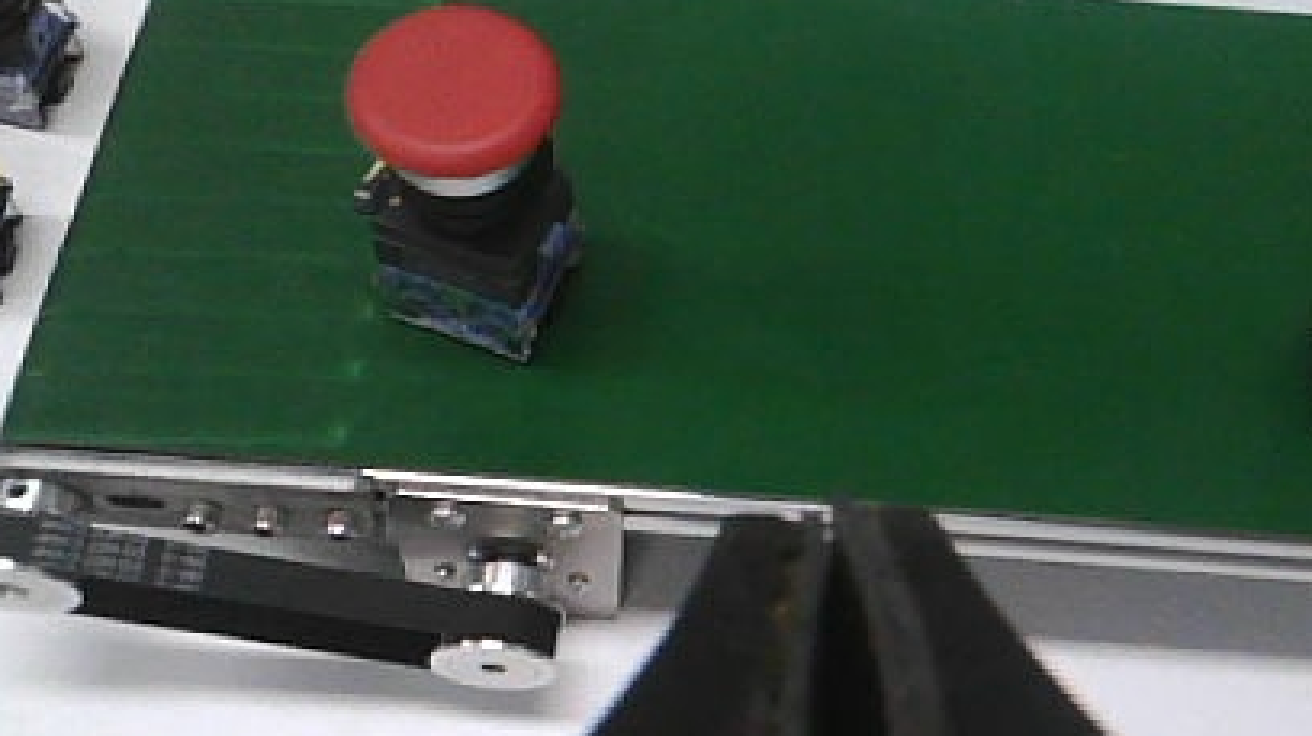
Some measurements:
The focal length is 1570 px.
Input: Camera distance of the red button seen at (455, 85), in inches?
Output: 11.6 inches
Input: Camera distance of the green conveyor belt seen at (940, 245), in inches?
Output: 14.4 inches
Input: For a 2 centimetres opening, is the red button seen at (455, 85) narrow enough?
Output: no
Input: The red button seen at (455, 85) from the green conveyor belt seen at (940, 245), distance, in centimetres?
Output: 12.4 centimetres
